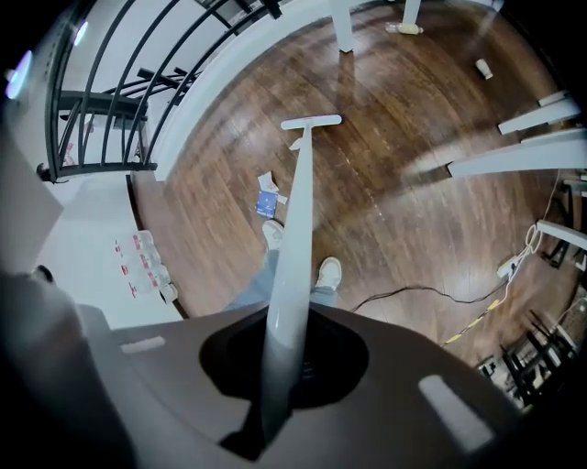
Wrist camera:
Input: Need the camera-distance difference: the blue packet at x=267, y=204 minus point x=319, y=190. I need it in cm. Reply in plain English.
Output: 10 centimeters farther.
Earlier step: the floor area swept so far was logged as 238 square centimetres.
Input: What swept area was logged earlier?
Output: The swept area logged earlier was 238 square centimetres.
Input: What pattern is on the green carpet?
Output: It's a brown wood-look floor, not green carpet
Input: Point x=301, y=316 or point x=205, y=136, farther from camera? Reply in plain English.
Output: My answer is point x=205, y=136.
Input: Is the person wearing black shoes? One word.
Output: No
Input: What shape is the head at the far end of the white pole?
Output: A thin, straight bar
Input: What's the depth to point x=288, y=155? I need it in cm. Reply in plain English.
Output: About 58 centimeters.
